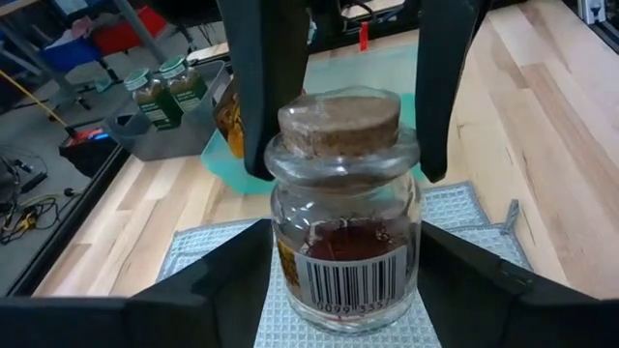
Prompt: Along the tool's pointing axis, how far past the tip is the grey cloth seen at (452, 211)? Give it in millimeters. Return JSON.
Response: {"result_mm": 169}

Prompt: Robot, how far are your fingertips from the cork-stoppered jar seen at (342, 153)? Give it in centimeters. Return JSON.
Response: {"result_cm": 5.2}

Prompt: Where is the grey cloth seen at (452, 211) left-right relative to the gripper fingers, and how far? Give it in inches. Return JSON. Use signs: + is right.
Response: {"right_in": 4.8}

